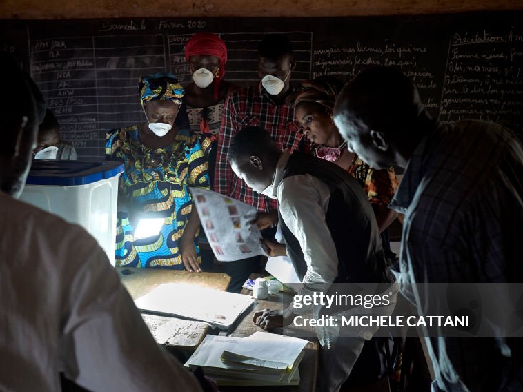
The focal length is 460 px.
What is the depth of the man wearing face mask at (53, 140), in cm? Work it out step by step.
Endpoints: (49, 108), (49, 160)
Real span ≈ 28.5 cm
Span in pixels = 160 − 108 = 52 px
Depth = focal length × real span ÷ span in pixels = 460 × 28.5 ÷ 52 = 252.1 cm
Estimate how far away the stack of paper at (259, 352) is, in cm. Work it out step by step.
Endpoints: (186, 362), (300, 362)
Real span ≈ 33.0 cm
Span in pixels = 300 − 186 = 114 px
Depth = focal length × real span ÷ span in pixels = 460 × 33.0 ÷ 114 = 133.2 cm
